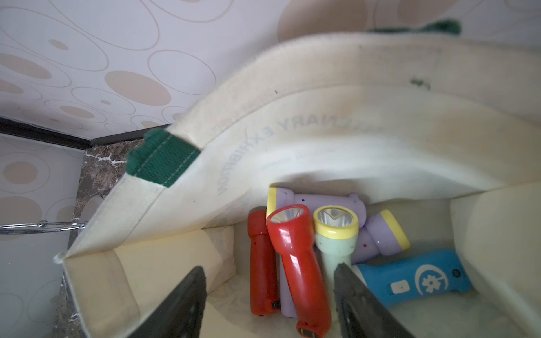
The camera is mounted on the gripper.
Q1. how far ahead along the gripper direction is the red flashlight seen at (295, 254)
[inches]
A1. 2.5 in

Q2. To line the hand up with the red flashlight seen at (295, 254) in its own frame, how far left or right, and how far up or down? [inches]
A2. 0.9 in right; 2.4 in down

